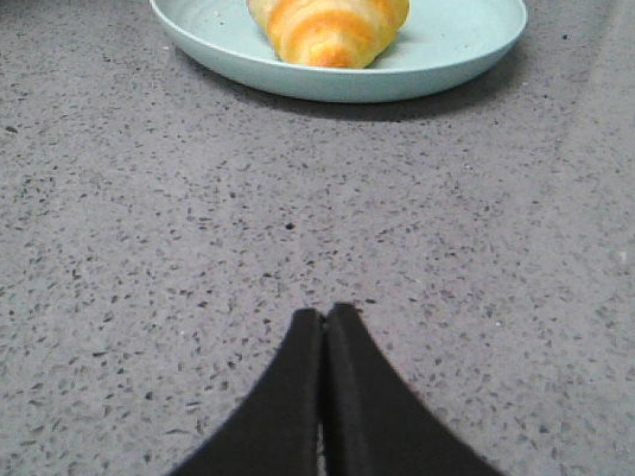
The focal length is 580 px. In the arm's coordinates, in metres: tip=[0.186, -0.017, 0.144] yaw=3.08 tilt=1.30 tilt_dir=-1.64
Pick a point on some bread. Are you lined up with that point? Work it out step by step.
Bread: pixel (330, 2)
Spot straight below the gripper: (332, 456)
Gap right in the image ≈ 0.004 m
Gap up in the image ≈ 0.200 m
Image right, in the arm's axes = (cos(yaw), sin(yaw)) = (cos(3.08), sin(3.08)) = (-0.998, 0.062)
Image up, in the arm's axes = (-sin(yaw), cos(yaw)) = (-0.062, -0.998)
Move = gap right × image right + gap up × image up = 0.004 × (-0.998, 0.062) + 0.200 × (-0.062, -0.998) = (-0.016, -0.199) m
Target = tip + move = (0.186, -0.017) + (-0.016, -0.199) = (0.170, -0.216) m
Distance to move = √((-0.016)² + (-0.199)²) = 0.200 m
Lined up (within 0.02 m)? 0.200 ≥ 0.02, so no
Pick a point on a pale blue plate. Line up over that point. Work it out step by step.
Pale blue plate: pixel (470, 25)
Spot straight below the gripper: (332, 456)
Gap right in the image ≈ 0.088 m
Gap up in the image ≈ 0.261 m
Image right, in the arm's axes = (cos(yaw), sin(yaw)) = (cos(3.08), sin(3.08)) = (-0.998, 0.062)
Image up, in the arm's axes = (-sin(yaw), cos(yaw)) = (-0.062, -0.998)
Move = gap right × image right + gap up × image up = 0.088 × (-0.998, 0.062) + 0.261 × (-0.062, -0.998) = (-0.104, -0.255) m
Target = tip + move = (0.186, -0.017) + (-0.104, -0.255) = (0.082, -0.272) m
Distance to move = √((-0.104)² + (-0.255)²) = 0.275 m
Lined up to begin with (within 0.02 m)? 0.275 ≥ 0.02, so no
